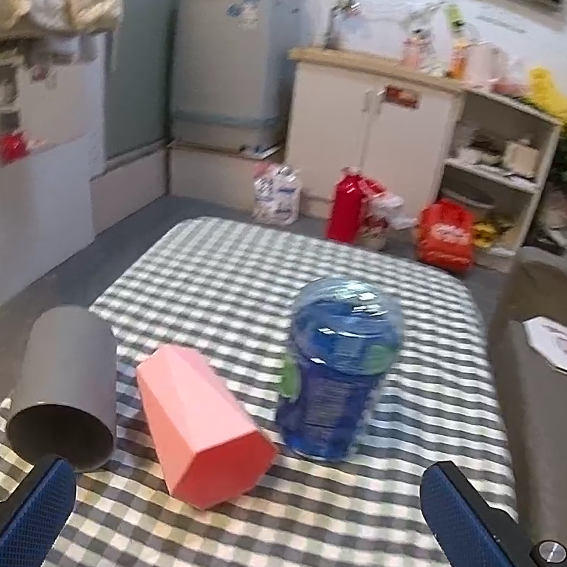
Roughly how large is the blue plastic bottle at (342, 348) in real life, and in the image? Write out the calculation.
True span: about 12.3 cm
Endpoints: (318, 460), (357, 279)
Span in the image = sqrt((357 - 318)^2 + (460 - 279)^2) = 185 px
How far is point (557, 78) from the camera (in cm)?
132.3
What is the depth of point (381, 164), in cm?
166.7
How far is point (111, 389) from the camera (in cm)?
25.7
